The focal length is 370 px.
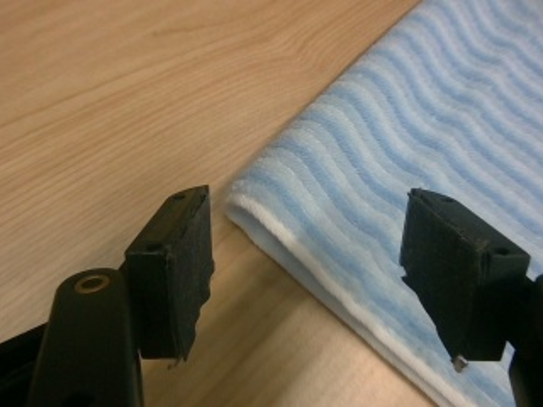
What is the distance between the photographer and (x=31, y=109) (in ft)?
0.50

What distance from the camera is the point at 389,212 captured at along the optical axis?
0.16m

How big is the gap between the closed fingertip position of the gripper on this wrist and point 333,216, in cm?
4.1

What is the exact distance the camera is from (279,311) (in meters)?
0.14

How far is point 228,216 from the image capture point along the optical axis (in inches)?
5.77

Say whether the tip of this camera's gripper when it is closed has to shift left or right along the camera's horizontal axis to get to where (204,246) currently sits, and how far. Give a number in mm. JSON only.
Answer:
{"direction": "left", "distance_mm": 28}

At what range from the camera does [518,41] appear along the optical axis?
22.3cm

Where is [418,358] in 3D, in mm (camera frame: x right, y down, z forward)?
(56, 59, 139)

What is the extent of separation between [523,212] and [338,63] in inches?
4.60

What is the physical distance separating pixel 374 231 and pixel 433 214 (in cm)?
6.9

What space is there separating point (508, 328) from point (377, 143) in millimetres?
112

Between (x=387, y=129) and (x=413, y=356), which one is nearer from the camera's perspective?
(x=413, y=356)

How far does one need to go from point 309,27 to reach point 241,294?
0.14 meters

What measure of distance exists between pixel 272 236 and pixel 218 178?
0.117 feet

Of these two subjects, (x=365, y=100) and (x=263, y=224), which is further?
(x=365, y=100)

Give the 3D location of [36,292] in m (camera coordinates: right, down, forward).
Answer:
(-0.081, 0.031, 0.127)

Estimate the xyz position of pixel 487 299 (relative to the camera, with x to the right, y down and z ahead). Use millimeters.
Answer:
(43, 19, 73)

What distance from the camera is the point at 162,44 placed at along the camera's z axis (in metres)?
0.18

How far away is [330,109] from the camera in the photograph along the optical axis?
0.17 m

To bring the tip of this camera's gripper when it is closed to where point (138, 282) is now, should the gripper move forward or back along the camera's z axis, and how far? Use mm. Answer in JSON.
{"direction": "back", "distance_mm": 42}

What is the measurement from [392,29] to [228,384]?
19.6 cm

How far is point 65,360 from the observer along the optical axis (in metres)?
0.05

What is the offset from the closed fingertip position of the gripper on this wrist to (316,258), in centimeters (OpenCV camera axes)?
(0.6, 1.4, 2.7)

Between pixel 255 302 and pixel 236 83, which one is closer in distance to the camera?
pixel 255 302

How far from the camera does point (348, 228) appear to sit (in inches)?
6.03
